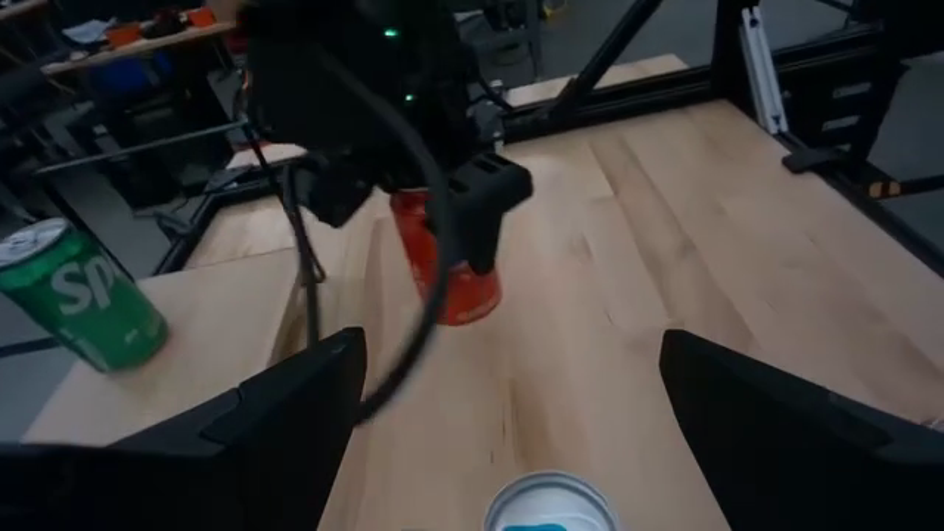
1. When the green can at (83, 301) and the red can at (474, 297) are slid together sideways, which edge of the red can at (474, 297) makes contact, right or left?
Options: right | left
left
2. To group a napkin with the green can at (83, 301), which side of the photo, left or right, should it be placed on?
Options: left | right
left
